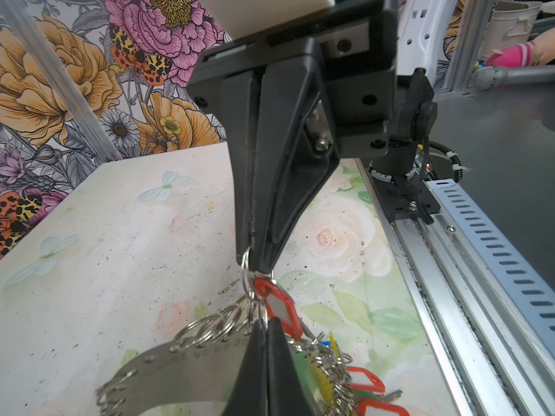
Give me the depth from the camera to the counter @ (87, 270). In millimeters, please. I'd estimate 378 mm.
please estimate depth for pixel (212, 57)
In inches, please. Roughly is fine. Its depth is about 5 in.
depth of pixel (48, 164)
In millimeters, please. Pixel (48, 164) sits about 577 mm away.
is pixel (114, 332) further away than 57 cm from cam no
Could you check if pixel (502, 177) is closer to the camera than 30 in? yes
